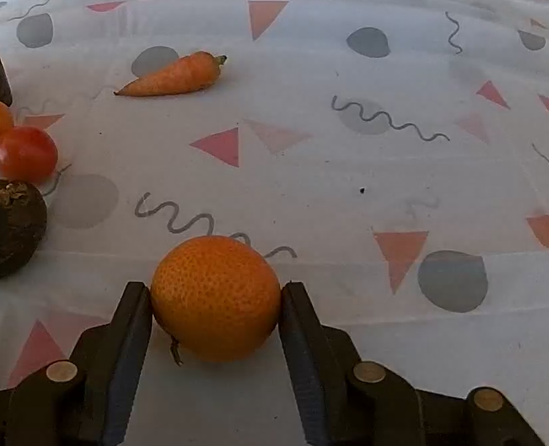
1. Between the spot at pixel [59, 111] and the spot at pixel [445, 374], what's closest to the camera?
spot at pixel [445, 374]
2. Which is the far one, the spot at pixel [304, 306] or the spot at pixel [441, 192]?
spot at pixel [441, 192]
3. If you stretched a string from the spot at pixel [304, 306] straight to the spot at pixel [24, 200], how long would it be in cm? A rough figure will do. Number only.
11
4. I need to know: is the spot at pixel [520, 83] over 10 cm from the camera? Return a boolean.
True
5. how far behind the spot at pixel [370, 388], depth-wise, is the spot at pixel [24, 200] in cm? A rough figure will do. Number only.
6
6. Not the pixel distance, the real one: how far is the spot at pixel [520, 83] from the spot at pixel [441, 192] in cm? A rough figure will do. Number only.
15
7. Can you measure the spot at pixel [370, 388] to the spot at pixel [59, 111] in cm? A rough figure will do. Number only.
21
